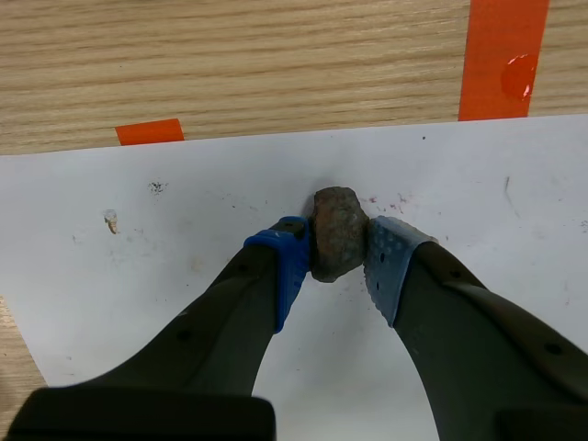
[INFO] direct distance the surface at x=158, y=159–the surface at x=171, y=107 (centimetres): 1.7
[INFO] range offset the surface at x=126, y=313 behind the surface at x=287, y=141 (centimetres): 2.8
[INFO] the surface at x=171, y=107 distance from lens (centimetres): 10.6
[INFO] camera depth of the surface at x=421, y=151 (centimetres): 11.1
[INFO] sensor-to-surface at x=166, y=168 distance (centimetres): 11.4
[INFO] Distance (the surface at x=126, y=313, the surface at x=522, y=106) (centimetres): 15.2
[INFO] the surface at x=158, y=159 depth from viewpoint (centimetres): 11.2
